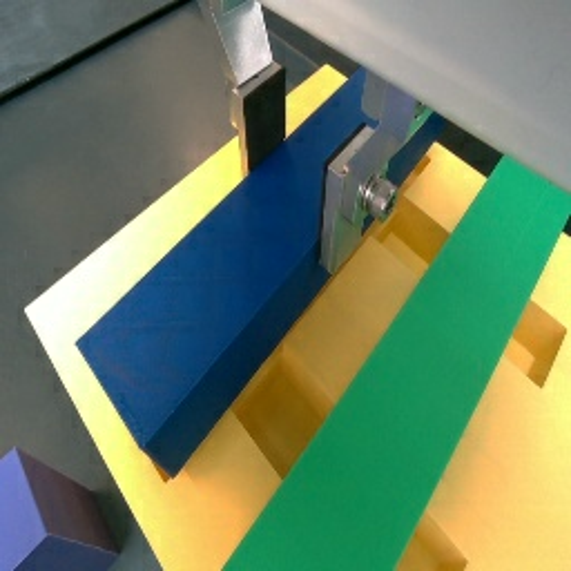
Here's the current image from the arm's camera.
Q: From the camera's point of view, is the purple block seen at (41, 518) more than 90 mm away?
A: yes
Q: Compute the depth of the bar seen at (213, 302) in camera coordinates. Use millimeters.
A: around 127 mm
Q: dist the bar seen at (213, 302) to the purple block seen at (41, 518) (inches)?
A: around 3.2 in
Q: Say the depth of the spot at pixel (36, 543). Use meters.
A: around 0.115 m
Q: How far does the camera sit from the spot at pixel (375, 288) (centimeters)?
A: around 17.5 cm
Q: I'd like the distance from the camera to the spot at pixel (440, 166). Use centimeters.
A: around 21.4 cm
